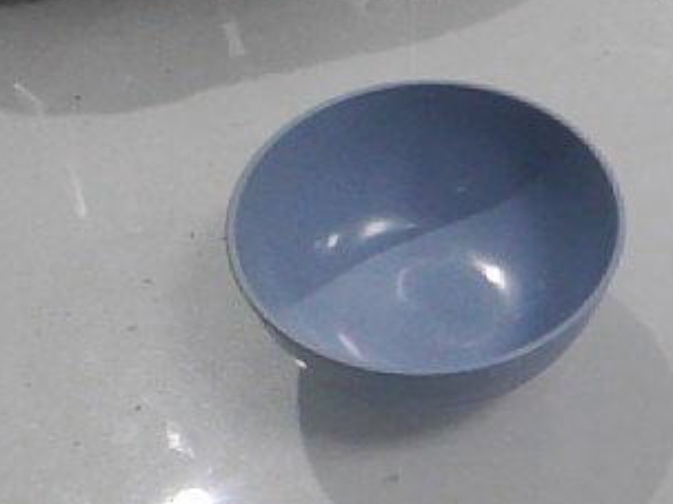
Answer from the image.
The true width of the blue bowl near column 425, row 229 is 5.2 in.
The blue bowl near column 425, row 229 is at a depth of 17.0 in.
